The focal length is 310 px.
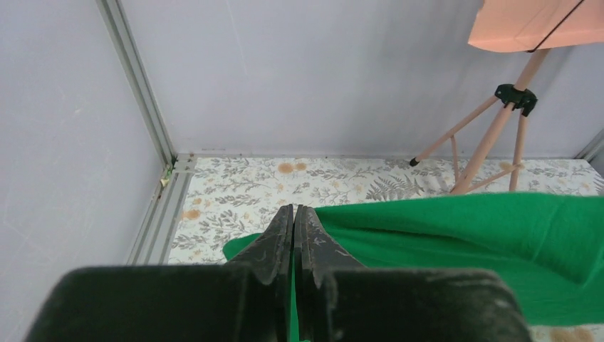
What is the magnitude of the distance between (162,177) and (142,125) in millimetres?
155

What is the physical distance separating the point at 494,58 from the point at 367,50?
11.30 inches

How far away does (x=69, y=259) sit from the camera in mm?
480

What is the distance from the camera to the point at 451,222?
0.617 feet

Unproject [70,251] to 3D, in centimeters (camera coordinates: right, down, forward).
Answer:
(-37.1, 12.3, 48.2)

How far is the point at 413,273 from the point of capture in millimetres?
33

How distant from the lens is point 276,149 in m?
0.835

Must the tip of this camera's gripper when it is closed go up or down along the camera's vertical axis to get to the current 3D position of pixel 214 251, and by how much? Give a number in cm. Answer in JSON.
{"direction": "down", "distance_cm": 14.1}

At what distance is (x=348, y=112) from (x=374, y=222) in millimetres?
608

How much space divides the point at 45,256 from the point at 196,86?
430mm

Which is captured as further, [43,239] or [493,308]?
[43,239]

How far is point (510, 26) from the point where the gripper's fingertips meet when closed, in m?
0.391

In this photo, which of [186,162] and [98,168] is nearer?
[98,168]

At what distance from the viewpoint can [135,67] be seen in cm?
63.7

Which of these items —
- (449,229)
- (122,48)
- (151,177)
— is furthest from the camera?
(151,177)

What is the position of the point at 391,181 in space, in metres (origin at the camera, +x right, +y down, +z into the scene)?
(0.226, 0.018, 0.787)

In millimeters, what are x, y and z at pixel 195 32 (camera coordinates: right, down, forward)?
(-215, -283, 606)

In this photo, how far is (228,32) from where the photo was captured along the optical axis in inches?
23.91

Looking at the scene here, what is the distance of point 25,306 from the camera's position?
1.327 feet

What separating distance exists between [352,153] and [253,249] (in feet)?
2.577

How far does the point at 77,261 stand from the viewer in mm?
497

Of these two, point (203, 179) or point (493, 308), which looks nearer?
point (493, 308)

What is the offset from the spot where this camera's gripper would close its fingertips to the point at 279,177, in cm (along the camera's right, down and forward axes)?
(-5.9, -1.2, 63.3)

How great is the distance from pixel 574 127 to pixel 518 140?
387 mm

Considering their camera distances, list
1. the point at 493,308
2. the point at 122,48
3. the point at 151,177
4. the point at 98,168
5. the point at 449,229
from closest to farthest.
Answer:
the point at 493,308 < the point at 449,229 < the point at 98,168 < the point at 122,48 < the point at 151,177

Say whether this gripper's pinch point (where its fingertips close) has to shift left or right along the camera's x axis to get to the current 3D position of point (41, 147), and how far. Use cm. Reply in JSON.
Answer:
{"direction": "left", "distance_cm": 36.3}

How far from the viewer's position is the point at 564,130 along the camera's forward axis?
0.823m
